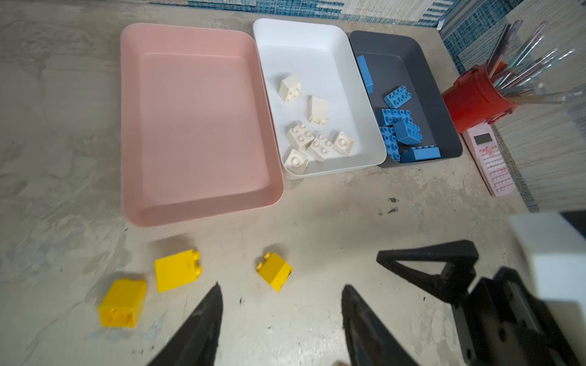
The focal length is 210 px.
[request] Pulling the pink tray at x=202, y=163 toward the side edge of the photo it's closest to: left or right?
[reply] left
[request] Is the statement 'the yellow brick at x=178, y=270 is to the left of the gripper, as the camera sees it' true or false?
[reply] true
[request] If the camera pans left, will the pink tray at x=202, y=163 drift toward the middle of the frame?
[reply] yes
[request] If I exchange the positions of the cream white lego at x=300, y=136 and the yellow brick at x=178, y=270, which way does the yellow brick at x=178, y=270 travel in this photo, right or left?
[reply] right
